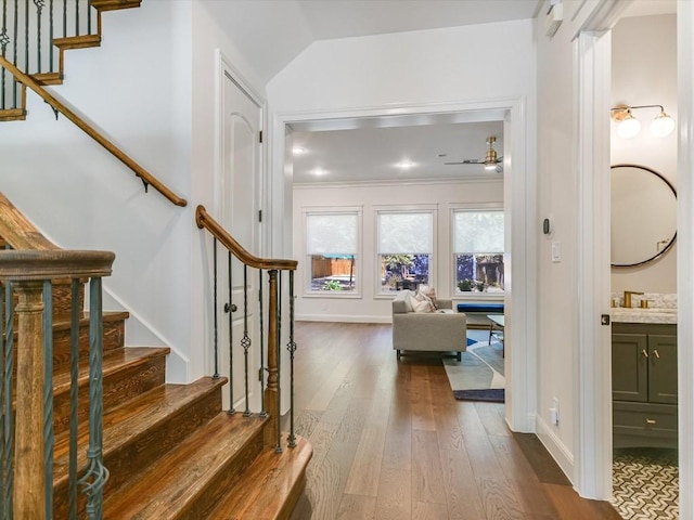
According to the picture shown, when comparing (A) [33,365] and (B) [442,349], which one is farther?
(B) [442,349]

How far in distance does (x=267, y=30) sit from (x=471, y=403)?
3.27 m

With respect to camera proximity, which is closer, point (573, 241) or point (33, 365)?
point (33, 365)

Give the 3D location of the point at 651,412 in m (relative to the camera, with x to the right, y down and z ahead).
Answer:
(1.78, 0.89, 2.20)

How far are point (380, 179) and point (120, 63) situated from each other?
557 centimetres

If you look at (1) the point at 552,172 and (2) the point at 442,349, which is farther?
(2) the point at 442,349

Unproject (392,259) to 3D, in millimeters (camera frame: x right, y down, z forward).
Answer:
(902, -11, 7551)

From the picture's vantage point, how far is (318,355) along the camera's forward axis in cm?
487

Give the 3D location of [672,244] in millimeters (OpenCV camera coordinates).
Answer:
(2206, -106, 2551)

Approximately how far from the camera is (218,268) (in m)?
2.31

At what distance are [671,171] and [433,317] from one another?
264 cm

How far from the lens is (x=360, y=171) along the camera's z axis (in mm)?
6777

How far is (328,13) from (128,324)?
7.82ft

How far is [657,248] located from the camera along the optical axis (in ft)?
8.48

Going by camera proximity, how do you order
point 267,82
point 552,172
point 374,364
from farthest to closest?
point 374,364
point 267,82
point 552,172

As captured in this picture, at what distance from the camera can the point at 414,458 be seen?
2262mm

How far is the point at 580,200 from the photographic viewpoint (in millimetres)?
1925

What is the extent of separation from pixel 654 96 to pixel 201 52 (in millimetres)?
2976

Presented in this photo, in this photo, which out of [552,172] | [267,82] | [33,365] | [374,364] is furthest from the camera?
[374,364]

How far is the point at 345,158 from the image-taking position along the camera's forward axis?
5910 mm

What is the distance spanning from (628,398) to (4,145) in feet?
13.2

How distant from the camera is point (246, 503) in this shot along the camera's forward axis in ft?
5.15

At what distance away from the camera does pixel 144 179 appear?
2.02 meters
